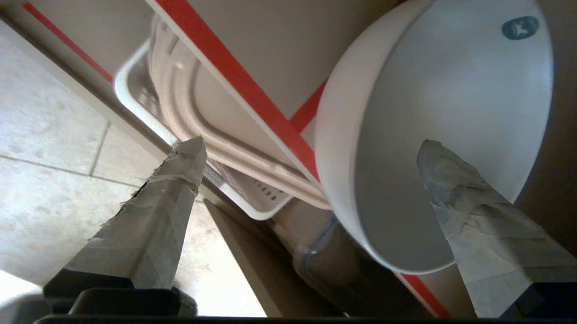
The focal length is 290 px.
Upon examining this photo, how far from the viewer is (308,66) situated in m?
0.143

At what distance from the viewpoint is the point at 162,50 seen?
0.212 m

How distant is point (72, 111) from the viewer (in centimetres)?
51.2

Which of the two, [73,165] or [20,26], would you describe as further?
[73,165]

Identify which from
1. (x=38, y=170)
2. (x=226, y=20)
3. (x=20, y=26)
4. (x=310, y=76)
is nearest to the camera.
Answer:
(x=226, y=20)

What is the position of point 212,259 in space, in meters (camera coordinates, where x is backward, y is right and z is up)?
(-0.720, -0.184, -0.229)

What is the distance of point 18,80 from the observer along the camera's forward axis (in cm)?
46.8

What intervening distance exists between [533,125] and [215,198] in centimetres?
49.5

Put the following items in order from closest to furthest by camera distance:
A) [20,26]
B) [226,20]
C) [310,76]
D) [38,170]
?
1. [226,20]
2. [310,76]
3. [20,26]
4. [38,170]

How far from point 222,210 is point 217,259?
224mm

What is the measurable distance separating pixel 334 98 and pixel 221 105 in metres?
0.142

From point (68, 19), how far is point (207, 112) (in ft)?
1.168

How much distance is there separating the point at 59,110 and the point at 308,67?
54.4cm

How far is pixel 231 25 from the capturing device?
122mm

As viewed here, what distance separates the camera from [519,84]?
132 mm

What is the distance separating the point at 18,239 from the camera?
1.730 ft

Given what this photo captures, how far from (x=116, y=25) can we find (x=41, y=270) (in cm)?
48.0

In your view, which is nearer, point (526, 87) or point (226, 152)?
point (526, 87)

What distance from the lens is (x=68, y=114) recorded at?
0.510m

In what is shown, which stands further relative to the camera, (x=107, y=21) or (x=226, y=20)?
(x=107, y=21)

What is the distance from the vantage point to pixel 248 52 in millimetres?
129

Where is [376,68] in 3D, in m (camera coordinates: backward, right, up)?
(-0.087, 0.026, 0.030)

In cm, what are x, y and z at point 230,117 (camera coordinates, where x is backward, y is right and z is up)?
(-23.4, -4.6, 4.0)
